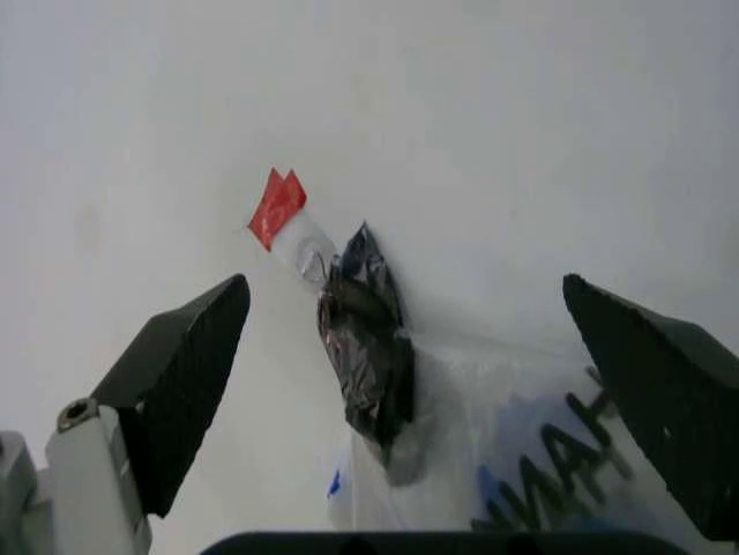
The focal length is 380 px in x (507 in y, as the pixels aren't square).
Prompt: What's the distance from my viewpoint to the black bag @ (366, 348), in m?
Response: The camera sees the black bag @ (366, 348) at a depth of 0.260 metres.

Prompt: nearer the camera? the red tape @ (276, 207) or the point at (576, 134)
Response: The red tape @ (276, 207) and the point at (576, 134) differ in depth, and the closer of them is the point at (576, 134).

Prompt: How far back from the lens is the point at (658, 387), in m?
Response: Seen from the camera, the point at (658, 387) lies at a depth of 0.085 metres.

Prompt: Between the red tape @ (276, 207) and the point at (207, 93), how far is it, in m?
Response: From the point at (207, 93) to the red tape @ (276, 207) it is 0.087 metres.

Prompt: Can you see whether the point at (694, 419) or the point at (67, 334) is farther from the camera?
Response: Seen from the camera, of the point at (694, 419) and the point at (67, 334) the further one is the point at (67, 334).

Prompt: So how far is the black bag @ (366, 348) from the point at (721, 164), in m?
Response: Taking depth into account, the black bag @ (366, 348) and the point at (721, 164) are 0.205 metres apart.

